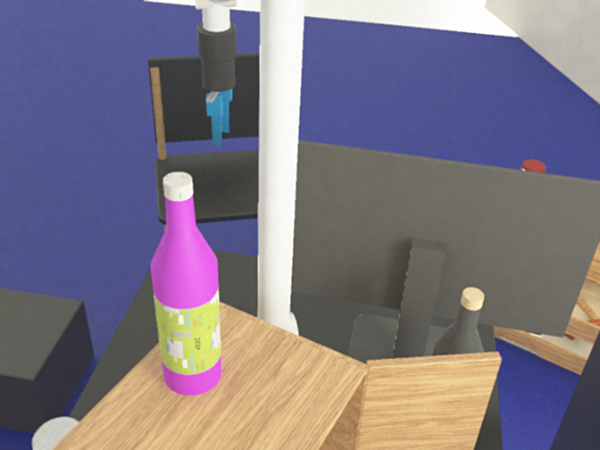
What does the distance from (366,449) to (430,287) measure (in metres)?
0.289

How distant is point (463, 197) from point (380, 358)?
0.372 m

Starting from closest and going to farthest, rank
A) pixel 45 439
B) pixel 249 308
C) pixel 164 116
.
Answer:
pixel 45 439 < pixel 249 308 < pixel 164 116

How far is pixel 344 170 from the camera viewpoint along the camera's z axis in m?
1.089

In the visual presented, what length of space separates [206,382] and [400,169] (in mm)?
443

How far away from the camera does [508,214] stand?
1.075m

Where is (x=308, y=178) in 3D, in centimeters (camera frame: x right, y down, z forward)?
(1.4, -7.6, 111.1)

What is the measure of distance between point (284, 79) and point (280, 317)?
40.1cm

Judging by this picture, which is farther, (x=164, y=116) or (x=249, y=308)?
(x=164, y=116)

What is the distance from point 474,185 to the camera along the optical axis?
41.60 inches

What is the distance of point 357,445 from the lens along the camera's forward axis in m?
1.021

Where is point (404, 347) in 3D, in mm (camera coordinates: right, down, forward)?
(190, 223, 1249)

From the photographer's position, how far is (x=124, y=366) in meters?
1.251

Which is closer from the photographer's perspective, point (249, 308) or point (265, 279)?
point (265, 279)

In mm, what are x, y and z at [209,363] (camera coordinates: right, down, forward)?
(-112, 172, 850)

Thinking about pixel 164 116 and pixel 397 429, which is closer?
pixel 397 429

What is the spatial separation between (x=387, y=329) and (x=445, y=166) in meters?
0.417

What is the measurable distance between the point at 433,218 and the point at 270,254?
287mm

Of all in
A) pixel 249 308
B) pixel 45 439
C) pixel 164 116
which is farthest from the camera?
pixel 164 116

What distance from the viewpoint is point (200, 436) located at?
822 mm

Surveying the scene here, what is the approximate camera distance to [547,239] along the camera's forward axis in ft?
3.565

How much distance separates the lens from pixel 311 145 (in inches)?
42.31

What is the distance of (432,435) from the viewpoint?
1029 mm
